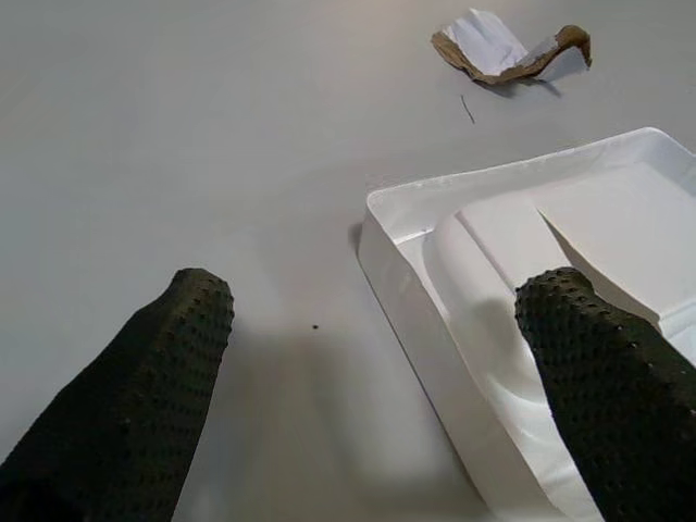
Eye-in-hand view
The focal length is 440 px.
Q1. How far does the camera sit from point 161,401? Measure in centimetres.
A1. 7

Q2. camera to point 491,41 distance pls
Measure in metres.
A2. 0.27

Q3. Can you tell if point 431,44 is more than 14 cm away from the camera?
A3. yes

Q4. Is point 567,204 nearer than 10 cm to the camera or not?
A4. no

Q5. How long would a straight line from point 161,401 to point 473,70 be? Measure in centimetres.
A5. 24

